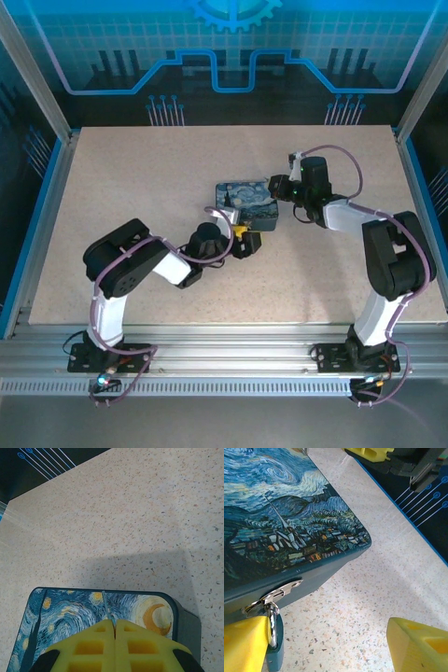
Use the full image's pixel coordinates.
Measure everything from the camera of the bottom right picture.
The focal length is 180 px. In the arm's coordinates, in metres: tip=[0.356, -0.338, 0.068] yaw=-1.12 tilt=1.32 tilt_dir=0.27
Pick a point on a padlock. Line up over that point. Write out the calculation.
Padlock: at (275, 646)
Going straight down, the gripper lands at: (282, 655)
Gap right in the picture: about -0.020 m
Gap up in the picture: about -0.009 m, after correcting for the viewing angle (in raw pixels, the point is above the landing spot)
Picture right, in the arm's axes = (cos(yaw), sin(yaw)) = (cos(-1.12), sin(-1.12)) = (0.436, -0.900)
Picture up, in the arm's axes = (-sin(yaw), cos(yaw)) = (0.900, 0.436)
Move = gap right * picture right + gap up * picture up = -0.020 * (0.436, -0.900) + (-0.009) * (0.900, 0.436) = (-0.017, 0.014) m
New position = tip + move = (0.356, -0.338) + (-0.017, 0.014) = (0.339, -0.324) m
Length of the move = sqrt((-0.017)^2 + 0.014^2) = 0.022 m
Lined up to begin with (within 0.02 m)? 0.022 >= 0.02, so no
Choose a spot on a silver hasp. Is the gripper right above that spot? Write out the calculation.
Silver hasp: at (276, 593)
Going straight down, the gripper lands at: (282, 655)
Gap right in the picture: about -0.032 m
Gap up in the picture: about 0.005 m
Picture right, in the arm's axes = (cos(yaw), sin(yaw)) = (cos(-1.12), sin(-1.12)) = (0.436, -0.900)
Picture up, in the arm's axes = (-sin(yaw), cos(yaw)) = (0.900, 0.436)
Move = gap right * picture right + gap up * picture up = -0.032 * (0.436, -0.900) + 0.005 * (0.900, 0.436) = (-0.009, 0.031) m
New position = tip + move = (0.356, -0.338) + (-0.009, 0.031) = (0.347, -0.307) m
Length of the move = sqrt((-0.009)^2 + 0.031^2) = 0.032 m
Lined up (within 0.02 m)? 0.032 >= 0.02, so no
